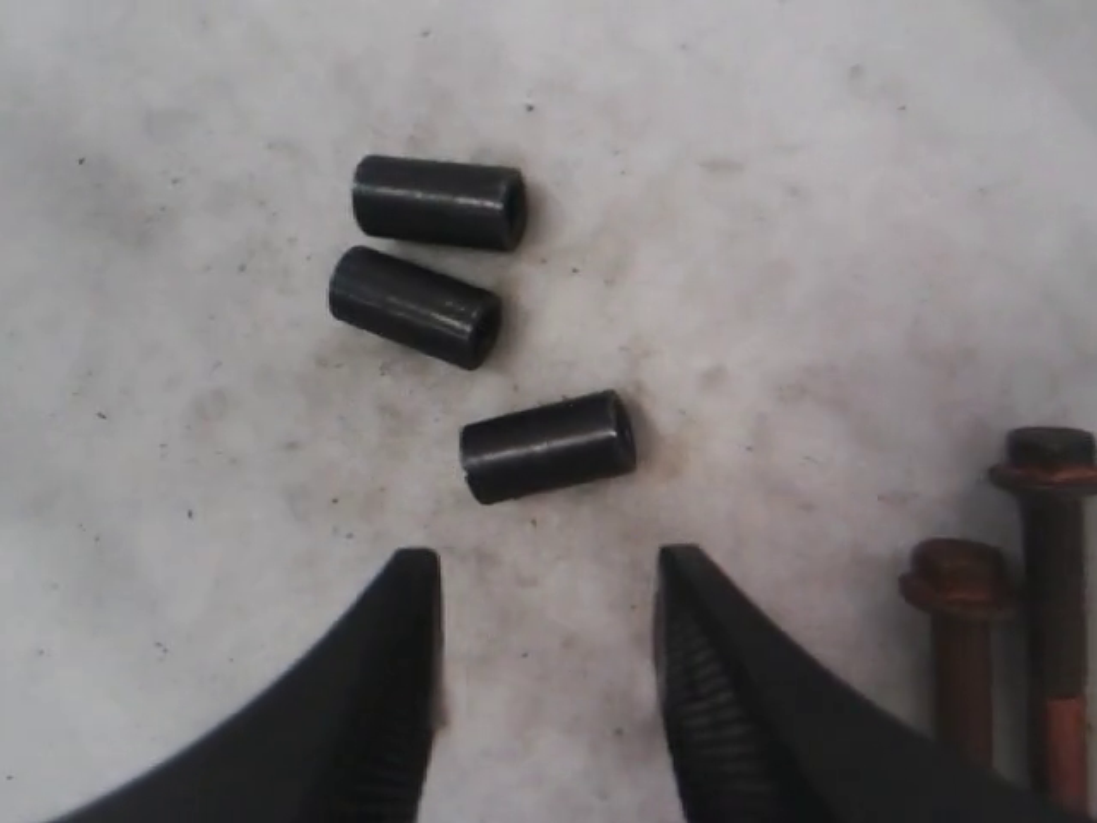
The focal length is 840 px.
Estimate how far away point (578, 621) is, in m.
0.183
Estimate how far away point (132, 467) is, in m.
0.209
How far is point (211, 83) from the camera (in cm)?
20.0
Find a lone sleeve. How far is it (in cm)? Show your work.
Position in the image: (549, 446)
Opposite edges: (537, 406), (557, 490)
Size in pixels = √((557 - 537)² + (490 - 406)²) = 86 px
True size ≈ 1.7 cm
Depth = focal length × true size / size in pixels = 840 × 1.7 / 86 = 16.6 cm
